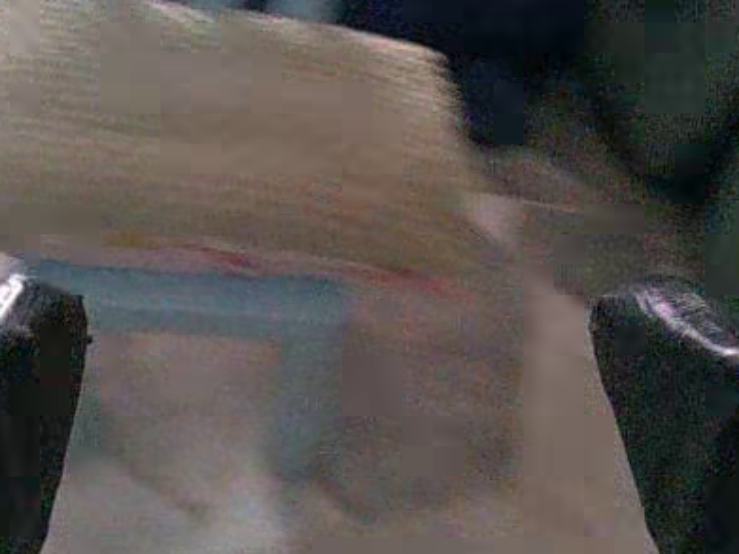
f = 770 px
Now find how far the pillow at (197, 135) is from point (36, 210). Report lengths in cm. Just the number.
12.5
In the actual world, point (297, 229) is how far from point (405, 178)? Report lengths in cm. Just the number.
9.1
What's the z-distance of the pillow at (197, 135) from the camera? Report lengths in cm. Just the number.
54.2
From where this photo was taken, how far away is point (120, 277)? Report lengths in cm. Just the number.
56.2
